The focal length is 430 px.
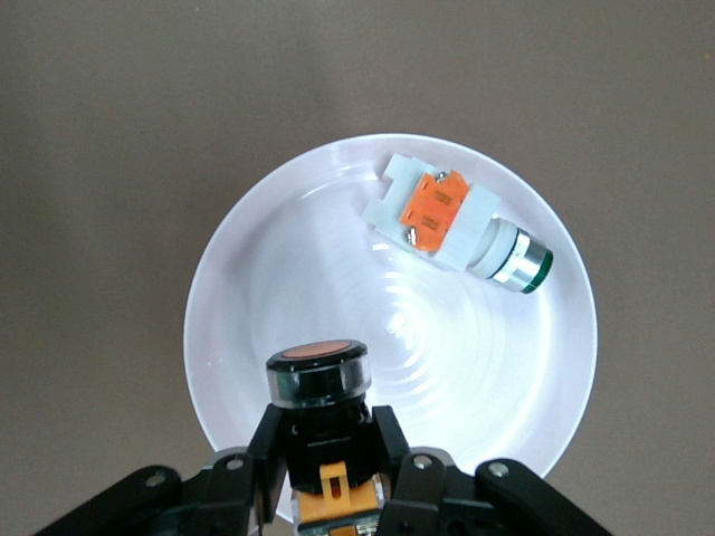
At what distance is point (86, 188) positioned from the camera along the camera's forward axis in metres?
0.20

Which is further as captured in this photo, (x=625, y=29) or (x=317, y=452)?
(x=625, y=29)

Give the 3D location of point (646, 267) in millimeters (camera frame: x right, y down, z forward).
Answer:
(144, -1, 215)

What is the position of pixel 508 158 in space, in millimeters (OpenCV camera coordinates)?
(72, -55, 210)

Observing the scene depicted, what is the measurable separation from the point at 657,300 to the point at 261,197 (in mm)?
201

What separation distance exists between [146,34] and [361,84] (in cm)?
10.2

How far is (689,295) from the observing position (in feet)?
0.71

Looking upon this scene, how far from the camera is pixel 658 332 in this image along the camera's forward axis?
0.22 metres

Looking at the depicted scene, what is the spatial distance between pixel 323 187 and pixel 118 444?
15.6 cm

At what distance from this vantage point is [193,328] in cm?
19.1

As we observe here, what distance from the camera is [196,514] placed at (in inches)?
3.53

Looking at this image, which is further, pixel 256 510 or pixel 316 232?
pixel 316 232

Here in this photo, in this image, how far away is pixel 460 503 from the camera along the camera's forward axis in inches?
4.14

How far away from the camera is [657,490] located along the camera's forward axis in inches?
8.58

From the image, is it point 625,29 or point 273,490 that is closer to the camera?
point 273,490

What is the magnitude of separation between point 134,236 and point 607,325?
9.21 inches

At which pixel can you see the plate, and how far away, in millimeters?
(268,268), 202 millimeters

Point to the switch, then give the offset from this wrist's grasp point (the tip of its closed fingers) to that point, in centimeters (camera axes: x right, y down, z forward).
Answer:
(318, 372), offset (-0.2, -2.8, -2.9)

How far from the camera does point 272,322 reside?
20.4cm
